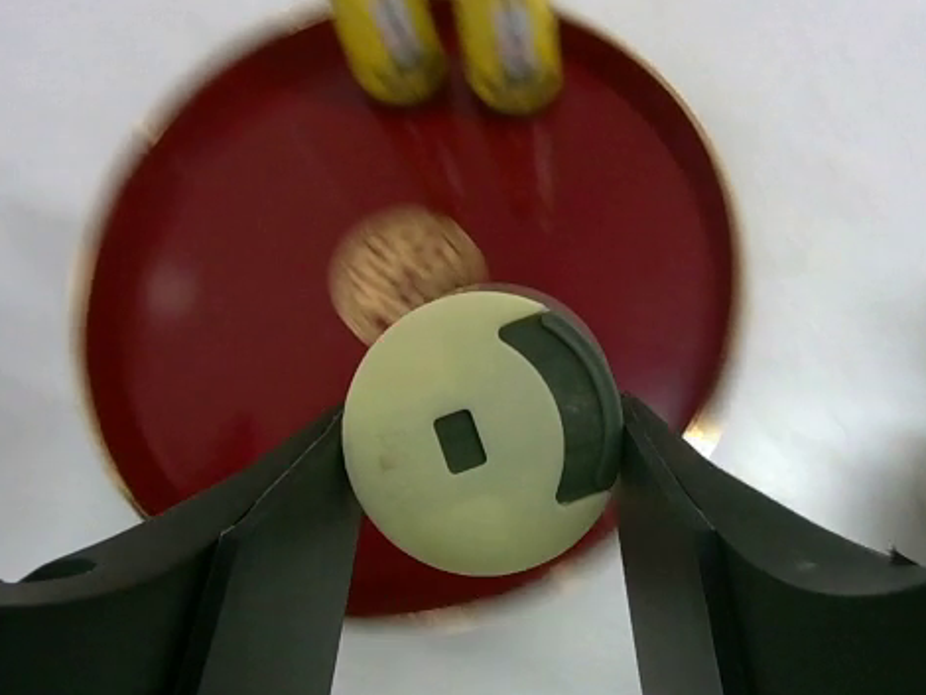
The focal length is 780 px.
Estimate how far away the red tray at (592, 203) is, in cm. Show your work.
Real size ~ 29.8 cm
Opposite edges: (86, 291), (722, 189)
Size in the image = sqrt((722 - 86)**2 + (291 - 189)**2) = 644 px
Depth = focal length * real size / size in the image = 780 * 29.8 / 644 = 36.1 cm
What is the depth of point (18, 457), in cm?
36.0
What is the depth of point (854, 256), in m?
0.355
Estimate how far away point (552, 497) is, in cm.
12.5
